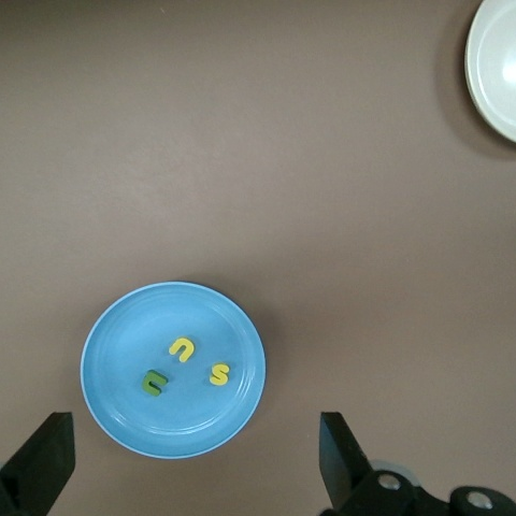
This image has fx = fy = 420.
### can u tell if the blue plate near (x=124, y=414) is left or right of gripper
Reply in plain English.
The blue plate near (x=124, y=414) is positioned to the gripper's left.

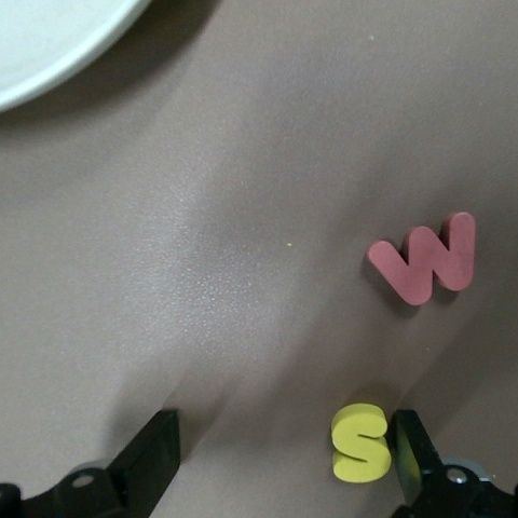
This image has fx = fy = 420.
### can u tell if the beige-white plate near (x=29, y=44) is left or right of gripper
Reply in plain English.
The beige-white plate near (x=29, y=44) is positioned to the gripper's left.

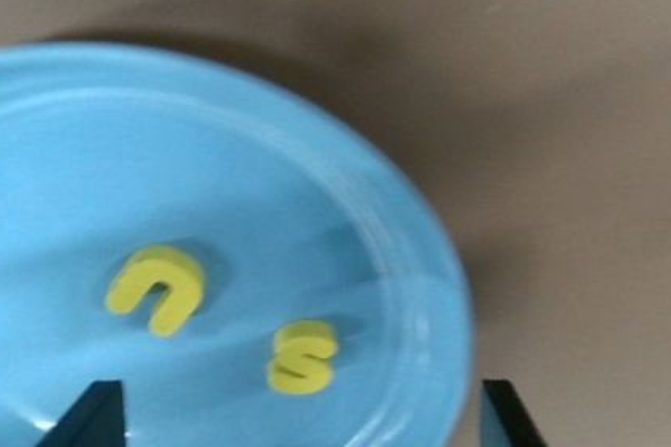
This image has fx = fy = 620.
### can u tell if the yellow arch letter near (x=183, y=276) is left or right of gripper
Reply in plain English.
The yellow arch letter near (x=183, y=276) is positioned to the gripper's left.

